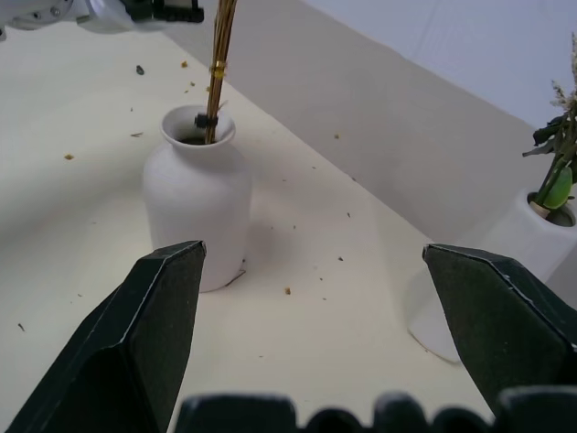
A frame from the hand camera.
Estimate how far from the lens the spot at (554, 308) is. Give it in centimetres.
6.5
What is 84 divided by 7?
It's 12
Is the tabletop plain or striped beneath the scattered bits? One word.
Plain
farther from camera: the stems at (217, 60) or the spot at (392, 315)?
spot at (392, 315)
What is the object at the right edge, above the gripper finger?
It is a white vase with a plant in it.
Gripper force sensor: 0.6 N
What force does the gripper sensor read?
The gripper force sensor reads 0.6 N.
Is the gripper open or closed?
Open
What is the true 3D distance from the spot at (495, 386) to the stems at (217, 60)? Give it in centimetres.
18.8
